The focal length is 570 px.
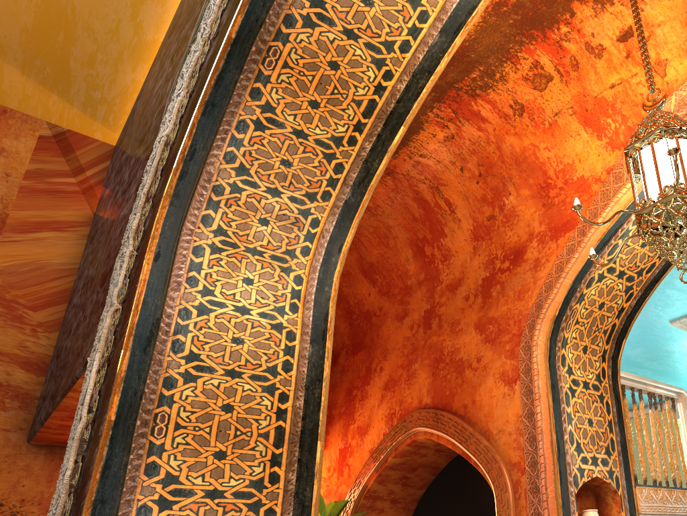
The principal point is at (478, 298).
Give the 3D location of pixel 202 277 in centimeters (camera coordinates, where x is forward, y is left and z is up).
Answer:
(329, 161, 13)

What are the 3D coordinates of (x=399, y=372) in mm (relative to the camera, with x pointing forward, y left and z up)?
(6811, 959, -875)

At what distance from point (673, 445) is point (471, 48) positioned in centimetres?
457

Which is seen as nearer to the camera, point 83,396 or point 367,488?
point 83,396

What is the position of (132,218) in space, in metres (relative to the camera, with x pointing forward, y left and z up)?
(3.16, 1.93, 0.44)

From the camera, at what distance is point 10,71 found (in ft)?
23.1

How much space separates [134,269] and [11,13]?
17.7ft

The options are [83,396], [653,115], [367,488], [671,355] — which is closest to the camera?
[83,396]

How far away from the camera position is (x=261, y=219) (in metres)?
3.53

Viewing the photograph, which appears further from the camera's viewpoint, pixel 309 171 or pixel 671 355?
pixel 671 355

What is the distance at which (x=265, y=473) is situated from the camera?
315 cm

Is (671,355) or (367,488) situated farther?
(671,355)

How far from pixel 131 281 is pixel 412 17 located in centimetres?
220

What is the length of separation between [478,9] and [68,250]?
608 centimetres

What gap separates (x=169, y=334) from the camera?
10.0 feet

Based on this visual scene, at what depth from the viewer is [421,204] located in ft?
21.1

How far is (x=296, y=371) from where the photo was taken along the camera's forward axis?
11.4 feet

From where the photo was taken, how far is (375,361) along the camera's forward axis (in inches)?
288

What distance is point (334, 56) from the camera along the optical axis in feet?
10.7

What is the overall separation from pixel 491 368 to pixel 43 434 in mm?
4418

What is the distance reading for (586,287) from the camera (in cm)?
527

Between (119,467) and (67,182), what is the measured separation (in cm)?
595

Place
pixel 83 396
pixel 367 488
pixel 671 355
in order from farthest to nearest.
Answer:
pixel 671 355
pixel 367 488
pixel 83 396
